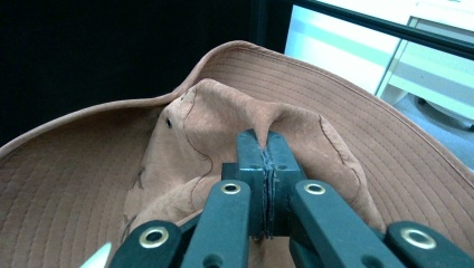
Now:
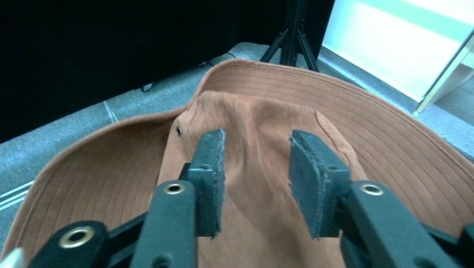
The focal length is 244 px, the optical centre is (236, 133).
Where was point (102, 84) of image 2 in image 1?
[82, 105]
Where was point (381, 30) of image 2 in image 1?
[327, 58]
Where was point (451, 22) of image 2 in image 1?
[375, 52]
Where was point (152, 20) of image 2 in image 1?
[131, 49]
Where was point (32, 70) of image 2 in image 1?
[17, 91]
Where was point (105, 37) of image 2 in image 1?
[88, 63]
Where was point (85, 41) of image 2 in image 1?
[69, 66]
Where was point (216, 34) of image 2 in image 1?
[188, 62]
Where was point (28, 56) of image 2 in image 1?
[14, 78]
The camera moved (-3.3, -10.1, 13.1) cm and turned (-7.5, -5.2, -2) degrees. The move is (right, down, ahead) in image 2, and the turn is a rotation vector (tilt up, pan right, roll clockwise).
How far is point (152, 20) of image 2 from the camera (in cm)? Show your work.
Match in image 1: (131, 49)
Lens distortion: small
Corrected for the turn = (131, 49) rotated by (7.5, 5.2, 2) degrees = (155, 12)
Disparity in y = 12 - 20 = -8 px, too small to triangulate
Depth by eye: about 107.2 cm
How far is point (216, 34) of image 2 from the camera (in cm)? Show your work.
Match in image 1: (188, 62)
Lens distortion: small
Corrected for the turn = (188, 62) rotated by (7.5, 5.2, 2) degrees = (212, 26)
Disparity in y = 26 - 34 = -8 px, too small to triangulate
Depth by eye: about 131.7 cm
